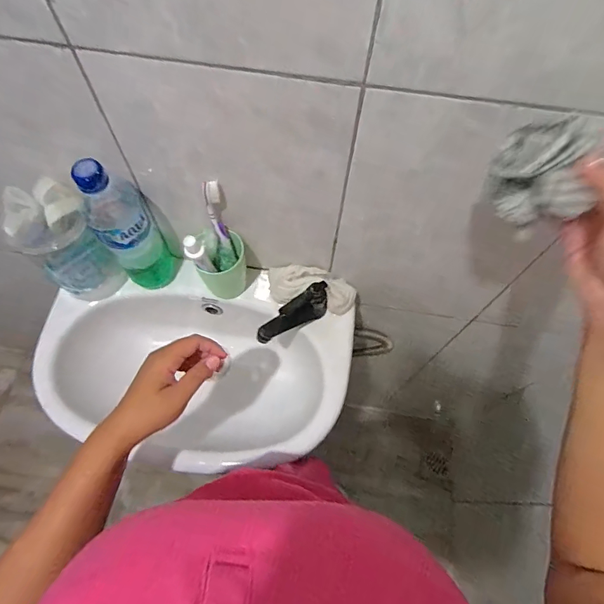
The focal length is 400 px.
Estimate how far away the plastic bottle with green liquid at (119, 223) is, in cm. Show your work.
Endpoints: (85, 158), (162, 287)
Real size ≈ 19.6 cm
Size in pixels = √((162 - 85)² + (287 - 158)²) = 150 px
Depth = focal length × real size / size in pixels = 400 × 19.6 / 150 = 52.3 cm
